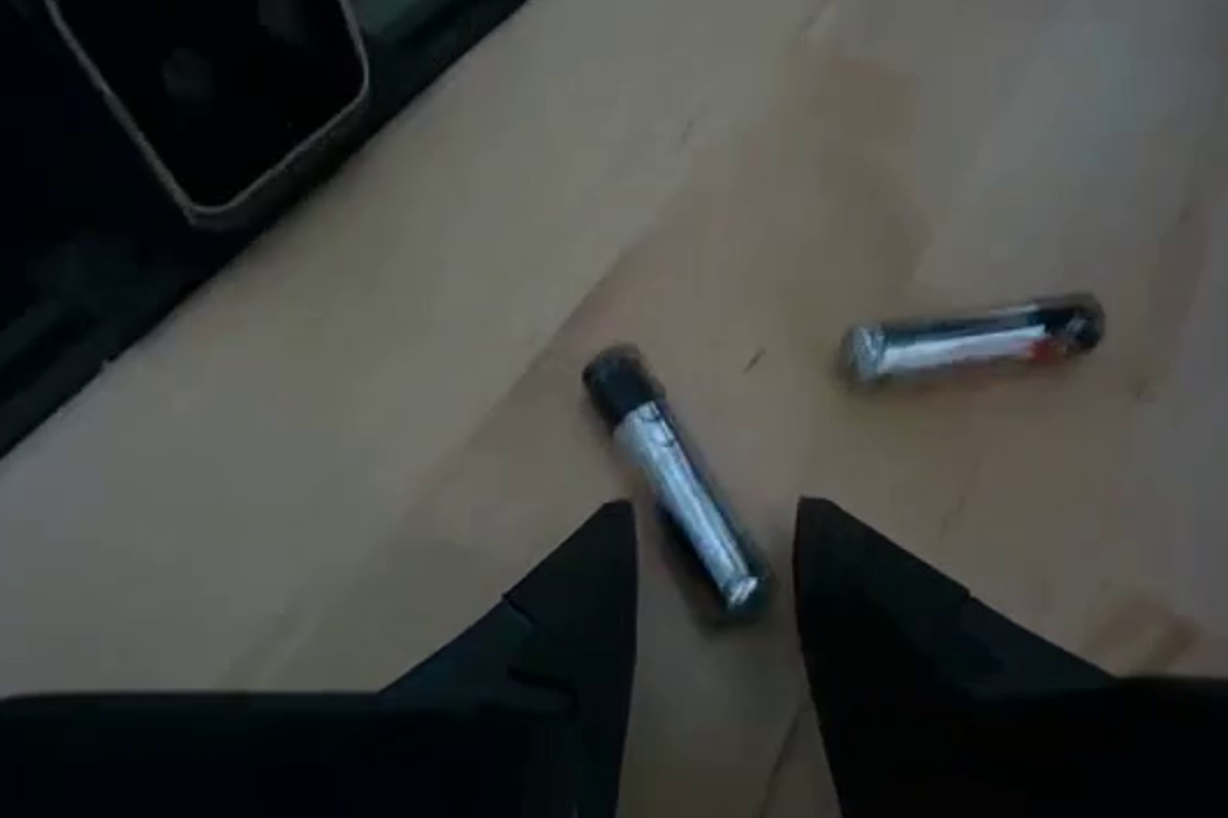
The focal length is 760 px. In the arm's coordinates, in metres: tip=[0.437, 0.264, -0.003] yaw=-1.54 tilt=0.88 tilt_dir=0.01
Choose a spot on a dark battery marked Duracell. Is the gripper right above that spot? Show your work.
Dark battery marked Duracell: at (626, 392)
Spot straight below the gripper: (698, 532)
Gap right in the image ≈ -0.010 m
Gap up in the image ≈ 0.020 m
Image right, in the arm's axes = (cos(yaw), sin(yaw)) = (cos(-1.54), sin(-1.54)) = (0.031, -1.000)
Image up, in the arm's axes = (-sin(yaw), cos(yaw)) = (1.000, 0.031)
Move = gap right · image right + gap up · image up = -0.010 · (0.031, -1.000) + 0.020 · (1.000, 0.031) = (0.020, 0.011) m
Target = tip + move = (0.437, 0.264) + (0.020, 0.011) = (0.457, 0.275) m
Distance to move = √(0.020² + 0.011²) = 0.023 m
Lined up (within 0.02 m)? 0.023 ≥ 0.02, so no
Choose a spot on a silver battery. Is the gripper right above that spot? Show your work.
Silver battery: at (1043, 330)
Spot straight below the gripper: (698, 532)
Gap right in the image ≈ 0.059 m
Gap up in the image ≈ 0.034 m
Image right, in the arm's axes = (cos(yaw), sin(yaw)) = (cos(-1.54), sin(-1.54)) = (0.031, -1.000)
Image up, in the arm's axes = (-sin(yaw), cos(yaw)) = (1.000, 0.031)
Move = gap right · image right + gap up · image up = 0.059 · (0.031, -1.000) + 0.034 · (1.000, 0.031) = (0.036, -0.058) m
Target = tip + move = (0.437, 0.264) + (0.036, -0.058) = (0.473, 0.206) m
Distance to move = √(0.036² + (-0.058)²) = 0.068 m
Lined up (within 0.02 m)? 0.068 ≥ 0.02, so no
